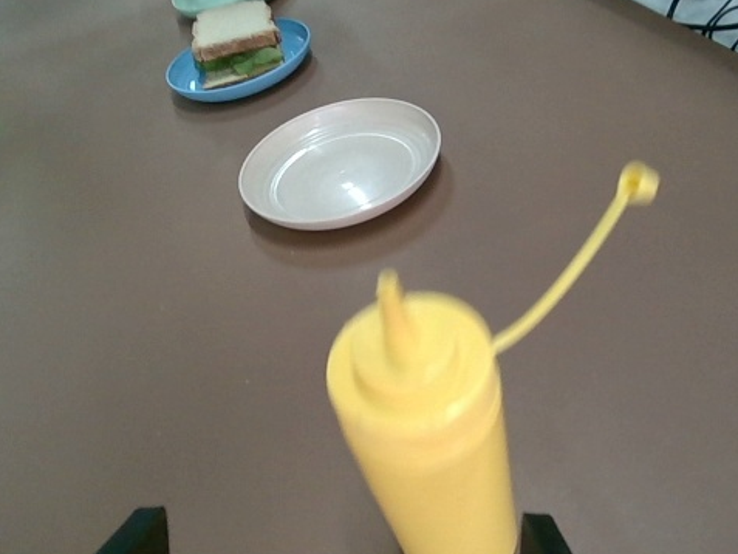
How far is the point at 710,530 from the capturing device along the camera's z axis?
0.964 feet

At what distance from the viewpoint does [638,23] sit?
675 mm

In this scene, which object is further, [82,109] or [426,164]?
[82,109]

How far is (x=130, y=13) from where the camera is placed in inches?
43.93

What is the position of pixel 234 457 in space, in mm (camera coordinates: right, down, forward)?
(-89, 120, 395)

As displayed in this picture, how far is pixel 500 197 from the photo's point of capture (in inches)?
20.35

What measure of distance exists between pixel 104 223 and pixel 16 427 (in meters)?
0.245

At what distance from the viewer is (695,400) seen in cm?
34.6

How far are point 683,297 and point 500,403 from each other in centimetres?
25.6

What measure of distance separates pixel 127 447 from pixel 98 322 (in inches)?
5.77

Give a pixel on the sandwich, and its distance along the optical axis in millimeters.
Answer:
[237, 39], 766 millimeters

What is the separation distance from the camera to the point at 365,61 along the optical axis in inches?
29.90

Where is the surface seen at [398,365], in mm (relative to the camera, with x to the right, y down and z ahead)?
(10, 30, 197)

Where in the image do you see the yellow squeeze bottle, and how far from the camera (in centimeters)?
(421, 437), 19.2 centimeters

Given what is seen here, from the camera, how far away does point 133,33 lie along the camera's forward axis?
1.031m

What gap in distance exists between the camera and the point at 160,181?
669mm

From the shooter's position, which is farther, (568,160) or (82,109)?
(82,109)

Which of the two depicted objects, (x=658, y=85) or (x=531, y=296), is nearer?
(x=531, y=296)

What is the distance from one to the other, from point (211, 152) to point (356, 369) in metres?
0.542
